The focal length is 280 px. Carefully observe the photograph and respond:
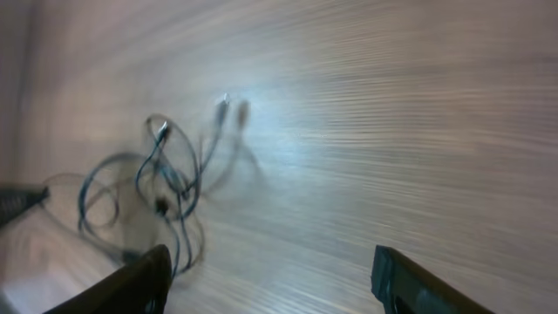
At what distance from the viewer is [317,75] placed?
0.762 ft

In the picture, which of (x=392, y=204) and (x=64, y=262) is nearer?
(x=392, y=204)

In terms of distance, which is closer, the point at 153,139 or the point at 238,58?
the point at 238,58

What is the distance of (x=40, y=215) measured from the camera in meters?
0.584

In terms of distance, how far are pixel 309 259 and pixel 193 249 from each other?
0.141 m

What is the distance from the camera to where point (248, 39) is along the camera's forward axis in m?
0.280

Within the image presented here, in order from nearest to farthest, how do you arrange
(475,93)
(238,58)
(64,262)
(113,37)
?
1. (475,93)
2. (238,58)
3. (113,37)
4. (64,262)

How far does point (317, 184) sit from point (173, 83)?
0.232 metres

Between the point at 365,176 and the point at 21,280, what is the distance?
0.791 meters

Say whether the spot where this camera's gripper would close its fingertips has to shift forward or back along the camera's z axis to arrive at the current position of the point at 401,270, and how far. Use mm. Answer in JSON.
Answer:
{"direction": "back", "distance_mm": 17}

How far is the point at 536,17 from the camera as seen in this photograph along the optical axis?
0.156 metres

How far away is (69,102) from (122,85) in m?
0.207

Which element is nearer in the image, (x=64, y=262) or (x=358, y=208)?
(x=358, y=208)

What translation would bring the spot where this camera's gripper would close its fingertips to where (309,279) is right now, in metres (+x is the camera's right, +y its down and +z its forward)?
(0.027, 0.062, 0.127)

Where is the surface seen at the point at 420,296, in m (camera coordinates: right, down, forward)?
(0.035, 0.035, 0.069)

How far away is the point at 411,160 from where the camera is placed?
7.33 inches

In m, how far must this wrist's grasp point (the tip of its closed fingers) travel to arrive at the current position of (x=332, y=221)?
0.128

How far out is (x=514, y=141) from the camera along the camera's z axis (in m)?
0.156

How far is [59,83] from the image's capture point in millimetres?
583

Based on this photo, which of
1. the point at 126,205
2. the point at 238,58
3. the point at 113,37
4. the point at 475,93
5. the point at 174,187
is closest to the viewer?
the point at 475,93

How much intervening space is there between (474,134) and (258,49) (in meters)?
0.193

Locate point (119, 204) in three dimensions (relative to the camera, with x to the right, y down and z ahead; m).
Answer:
(-0.224, 0.069, 0.401)

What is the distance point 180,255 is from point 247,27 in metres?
0.254

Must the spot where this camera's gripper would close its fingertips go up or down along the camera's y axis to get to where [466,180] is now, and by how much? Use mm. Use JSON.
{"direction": "up", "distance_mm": 20}

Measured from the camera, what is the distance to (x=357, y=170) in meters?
0.207

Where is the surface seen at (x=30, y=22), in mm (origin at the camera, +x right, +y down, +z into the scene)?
(-656, -356, 748)

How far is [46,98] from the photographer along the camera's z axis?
24.48 inches
